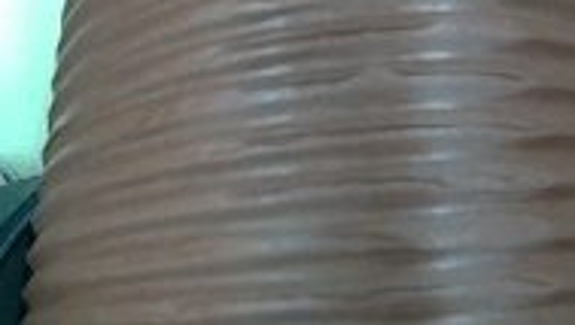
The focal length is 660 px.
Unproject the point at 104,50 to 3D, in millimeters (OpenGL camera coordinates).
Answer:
(-17, 11, -61)

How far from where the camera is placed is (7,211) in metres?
0.07

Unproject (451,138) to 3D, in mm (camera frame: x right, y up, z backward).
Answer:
(12, 2, -50)

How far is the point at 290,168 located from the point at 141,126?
0.049 ft

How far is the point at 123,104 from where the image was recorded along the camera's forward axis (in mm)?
58

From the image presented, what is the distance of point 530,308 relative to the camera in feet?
0.16

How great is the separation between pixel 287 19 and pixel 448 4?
0.042ft

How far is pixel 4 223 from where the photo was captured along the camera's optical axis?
0.07 m

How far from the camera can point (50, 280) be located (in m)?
0.06

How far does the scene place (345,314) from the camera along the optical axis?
1.84 inches

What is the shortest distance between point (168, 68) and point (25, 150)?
15.2 cm

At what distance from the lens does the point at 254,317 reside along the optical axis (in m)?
0.05

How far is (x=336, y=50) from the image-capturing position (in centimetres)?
5.1

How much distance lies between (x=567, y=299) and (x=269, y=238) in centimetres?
2.2

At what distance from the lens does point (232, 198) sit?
0.165 ft

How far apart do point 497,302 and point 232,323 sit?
0.02m

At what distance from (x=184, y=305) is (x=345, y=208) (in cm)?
1.4

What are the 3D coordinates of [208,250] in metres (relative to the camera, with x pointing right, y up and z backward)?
(-0.006, -0.007, -0.050)
